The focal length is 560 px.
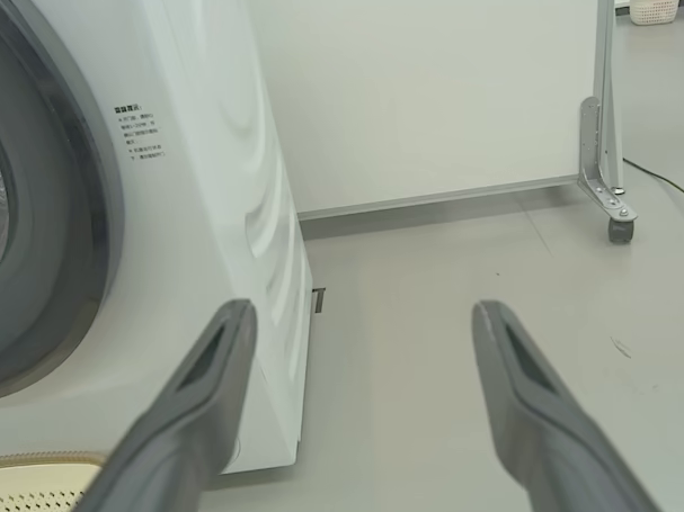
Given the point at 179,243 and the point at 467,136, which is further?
the point at 467,136

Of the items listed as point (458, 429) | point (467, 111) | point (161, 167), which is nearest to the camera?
point (161, 167)

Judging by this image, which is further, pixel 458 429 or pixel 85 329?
pixel 458 429

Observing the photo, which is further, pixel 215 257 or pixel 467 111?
pixel 467 111

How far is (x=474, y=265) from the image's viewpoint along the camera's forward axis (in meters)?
1.034

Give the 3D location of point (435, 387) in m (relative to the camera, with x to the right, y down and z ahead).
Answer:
(0.131, 0.183, 0.760)

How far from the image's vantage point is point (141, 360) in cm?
55.4

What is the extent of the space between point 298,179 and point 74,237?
2.194 ft

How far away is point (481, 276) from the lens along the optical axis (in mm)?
995

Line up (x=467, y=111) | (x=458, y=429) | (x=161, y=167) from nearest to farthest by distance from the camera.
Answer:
(x=161, y=167) < (x=458, y=429) < (x=467, y=111)

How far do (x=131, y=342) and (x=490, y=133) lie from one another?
0.782m

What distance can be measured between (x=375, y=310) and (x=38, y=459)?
55.3 centimetres

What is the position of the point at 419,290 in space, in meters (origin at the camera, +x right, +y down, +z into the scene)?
(0.138, 0.063, 0.984)

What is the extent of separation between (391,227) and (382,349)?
426 mm

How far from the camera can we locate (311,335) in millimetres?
913

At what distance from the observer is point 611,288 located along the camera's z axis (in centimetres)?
90.2

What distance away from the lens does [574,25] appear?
0.983 m

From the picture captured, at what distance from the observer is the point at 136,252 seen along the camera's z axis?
49.8cm

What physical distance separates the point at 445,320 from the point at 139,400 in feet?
1.648

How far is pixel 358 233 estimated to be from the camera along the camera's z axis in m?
1.219

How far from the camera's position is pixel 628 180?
4.063 feet

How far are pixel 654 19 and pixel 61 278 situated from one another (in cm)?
290.7

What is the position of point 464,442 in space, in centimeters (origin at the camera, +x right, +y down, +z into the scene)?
(15.2, 23.0, 66.6)
